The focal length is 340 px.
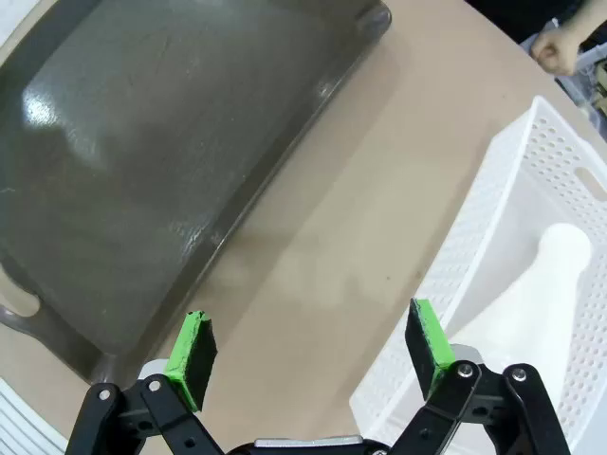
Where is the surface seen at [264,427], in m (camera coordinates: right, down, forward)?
(-0.032, 0.150, 0.240)

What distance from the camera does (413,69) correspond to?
28.0 cm

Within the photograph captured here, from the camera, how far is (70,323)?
0.725ft

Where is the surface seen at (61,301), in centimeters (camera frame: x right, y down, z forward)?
(-19.3, 5.2, 22.1)

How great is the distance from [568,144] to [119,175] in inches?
14.61

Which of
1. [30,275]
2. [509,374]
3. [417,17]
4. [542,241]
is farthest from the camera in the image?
[417,17]

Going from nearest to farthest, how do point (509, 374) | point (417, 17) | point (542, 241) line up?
point (509, 374), point (542, 241), point (417, 17)

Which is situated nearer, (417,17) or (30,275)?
(30,275)

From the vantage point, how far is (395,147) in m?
0.270

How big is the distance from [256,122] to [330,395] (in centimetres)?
21.9

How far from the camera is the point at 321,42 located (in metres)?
0.265

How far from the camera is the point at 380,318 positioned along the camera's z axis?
25.9 centimetres

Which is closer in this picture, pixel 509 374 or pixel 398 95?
pixel 509 374

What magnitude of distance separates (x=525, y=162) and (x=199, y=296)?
0.318m

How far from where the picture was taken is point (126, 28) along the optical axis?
242 mm

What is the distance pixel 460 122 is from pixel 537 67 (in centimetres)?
16.7

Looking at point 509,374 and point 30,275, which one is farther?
point 30,275

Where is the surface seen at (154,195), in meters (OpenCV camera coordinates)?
(-0.111, -0.030, 0.237)

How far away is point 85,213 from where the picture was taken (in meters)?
0.228

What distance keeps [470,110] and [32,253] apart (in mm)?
408

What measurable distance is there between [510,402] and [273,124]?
0.774ft

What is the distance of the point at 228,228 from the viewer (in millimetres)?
242

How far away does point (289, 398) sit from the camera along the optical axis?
24.5 centimetres
